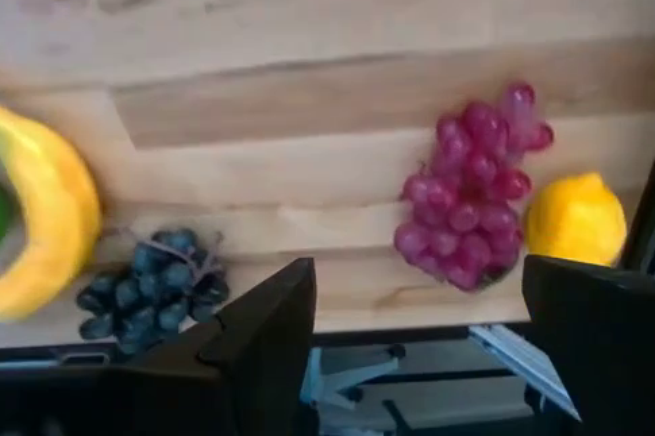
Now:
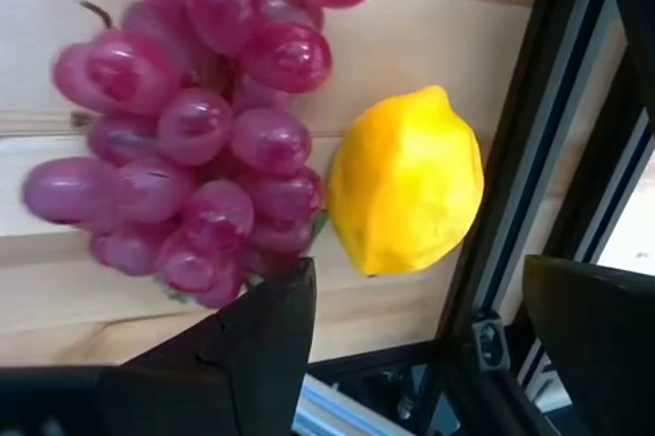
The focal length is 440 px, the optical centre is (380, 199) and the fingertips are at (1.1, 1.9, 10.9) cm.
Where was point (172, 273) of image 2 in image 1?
[451, 276]
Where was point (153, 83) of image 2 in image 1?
[450, 202]
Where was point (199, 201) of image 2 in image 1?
[465, 245]
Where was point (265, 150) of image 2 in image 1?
[496, 222]
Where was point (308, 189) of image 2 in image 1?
[516, 238]
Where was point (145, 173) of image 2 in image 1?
[444, 236]
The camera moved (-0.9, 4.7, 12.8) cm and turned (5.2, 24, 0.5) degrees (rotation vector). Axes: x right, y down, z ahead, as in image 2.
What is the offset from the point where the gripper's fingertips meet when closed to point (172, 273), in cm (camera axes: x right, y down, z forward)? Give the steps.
Same point in image 1: (451, 276)
Lens distortion: small
With the camera's turn undone = (451, 276) rotated by (-5.2, -24, -0.5) degrees = (264, 321)
Disparity in x = 264 - 172 = 92 px
Pixels from centre = 264 - 380 = -116 px
Depth = (focal length * move right - pixels from centre * move ahead) / disparity = (440 * (-0.9) - (-116) * 12.8) / 92 = (-396 - (-1484.8)) / 92 = 1088.8 / 92 = 11.8 cm
Right of the camera = (x - centre x) * depth / focal length = (172 - 380) * 11.8 / 440 = -5.6 cm
Down from the camera = (y - centre y) * depth / focal length = (273 - 199) * 11.8 / 440 = 2.0 cm
Offset = (right, down, depth) - fingertips = (-5.6, 2.0, 11.8) - (1.1, 1.9, 10.9) = (-6.7, 0.1, 0.9) cm
If I closed now, would that point be between the fingertips? no
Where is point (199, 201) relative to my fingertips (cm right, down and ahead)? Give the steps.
Same point in image 1: (465, 245)
Lens distortion: small
With the camera's turn undone = (465, 245) rotated by (-5.2, -24, -0.5) degrees = (278, 287)
Disparity in y = 287 - 201 = 86 px
Pixels from centre = 287 - 199 = 88 px
Depth = (focal length * move down - pixels from centre * move ahead) / disparity = (440 * 4.7 - 88 * 12.8) / 86 = (2068 - 1126.4) / 86 = 941.6 / 86 = 10.9 cm
Right of the camera = (x - centre x) * depth / focal length = (199 - 380) * 10.9 / 440 = -4.5 cm
Down from the camera = (y - centre y) * depth / focal length = (201 - 199) * 10.9 / 440 = 0.0 cm
Offset = (right, down, depth) - fingertips = (-4.5, 0.0, 10.9) - (1.1, 1.9, 10.9) = (-5.6, -1.9, 0.0) cm
If I closed now, would that point be between the fingertips? no
